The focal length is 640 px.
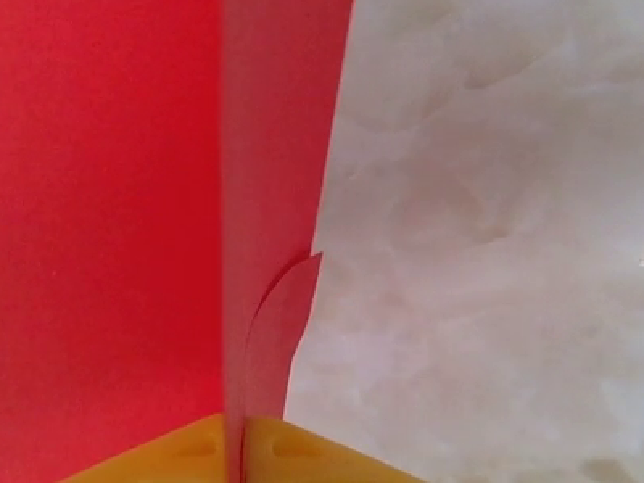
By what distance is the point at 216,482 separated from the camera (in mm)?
71

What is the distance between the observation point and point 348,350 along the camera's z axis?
219 mm

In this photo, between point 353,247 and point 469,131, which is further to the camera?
point 353,247

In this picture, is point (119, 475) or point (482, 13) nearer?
point (119, 475)

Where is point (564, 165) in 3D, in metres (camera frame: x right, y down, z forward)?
(0.065, -0.021, 0.181)

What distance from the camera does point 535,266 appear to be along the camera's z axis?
18.7 centimetres

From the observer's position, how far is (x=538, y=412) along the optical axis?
0.189 m

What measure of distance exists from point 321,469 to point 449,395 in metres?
0.134

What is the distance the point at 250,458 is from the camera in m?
0.078

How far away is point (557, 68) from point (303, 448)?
0.139m

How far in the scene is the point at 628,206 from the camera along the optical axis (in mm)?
174

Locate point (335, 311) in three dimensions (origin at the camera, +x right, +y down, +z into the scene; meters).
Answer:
(0.004, 0.024, 0.220)

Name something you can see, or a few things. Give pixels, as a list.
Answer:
- small nick [284, 293]

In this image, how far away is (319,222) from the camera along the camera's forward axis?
0.725 feet

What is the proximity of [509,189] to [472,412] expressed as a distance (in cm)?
6.8

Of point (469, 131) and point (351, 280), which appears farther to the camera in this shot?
point (351, 280)

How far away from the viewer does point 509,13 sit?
0.185m

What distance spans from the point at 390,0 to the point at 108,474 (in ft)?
0.567
